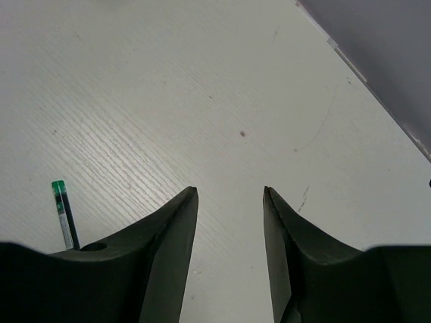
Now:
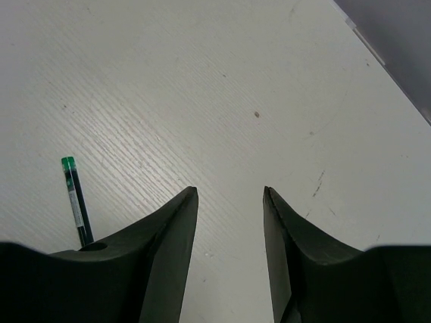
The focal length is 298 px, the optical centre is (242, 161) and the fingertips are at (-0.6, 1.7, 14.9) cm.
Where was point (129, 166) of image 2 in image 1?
[119, 188]
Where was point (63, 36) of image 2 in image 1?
[53, 63]
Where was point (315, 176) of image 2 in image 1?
[300, 192]
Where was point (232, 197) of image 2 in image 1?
[219, 215]
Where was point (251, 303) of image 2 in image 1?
[240, 318]
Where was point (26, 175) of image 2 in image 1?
[16, 199]
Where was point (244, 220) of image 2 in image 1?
[231, 238]
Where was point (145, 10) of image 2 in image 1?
[133, 35]
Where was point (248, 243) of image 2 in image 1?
[236, 260]
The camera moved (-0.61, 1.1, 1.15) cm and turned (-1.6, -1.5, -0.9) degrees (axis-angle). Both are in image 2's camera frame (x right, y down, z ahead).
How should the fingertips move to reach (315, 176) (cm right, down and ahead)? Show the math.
Same point in image 1: (300, 192)
Lens distortion: small
Without the rotation = (300, 192) rotated by (1.6, 1.5, 0.9) degrees = (308, 185)
Parallax in y = 185 - 176 = 9 px, too small to triangulate
Depth by eye ≈ 34.8 cm
Right of the camera = (x - centre x) * depth / focal length = (315 - 242) * 34.8 / 298 = 8.5 cm
Down from the camera = (y - centre y) * depth / focal length = (176 - 161) * 34.8 / 298 = 1.8 cm
Offset = (right, down, depth) - fingertips = (8.5, 1.8, 34.8) - (-0.6, 1.7, 14.9) = (9.1, 0.1, 19.9) cm
Between the fingers? no
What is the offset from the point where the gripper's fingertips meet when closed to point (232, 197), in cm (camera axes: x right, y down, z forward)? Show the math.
Same point in image 1: (219, 215)
Lens distortion: small
Without the rotation = (219, 215) rotated by (1.6, 1.5, 0.9) degrees = (226, 206)
Parallax in y = 206 - 197 = 9 px, too small to triangulate
Depth by eye ≈ 30.1 cm
Right of the camera = (x - centre x) * depth / focal length = (232 - 242) * 30.1 / 298 = -1.0 cm
Down from the camera = (y - centre y) * depth / focal length = (197 - 161) * 30.1 / 298 = 3.6 cm
Offset = (right, down, depth) - fingertips = (-1.0, 3.6, 30.1) - (-0.6, 1.7, 14.9) = (-0.4, 1.9, 15.2) cm
Between the fingers? no
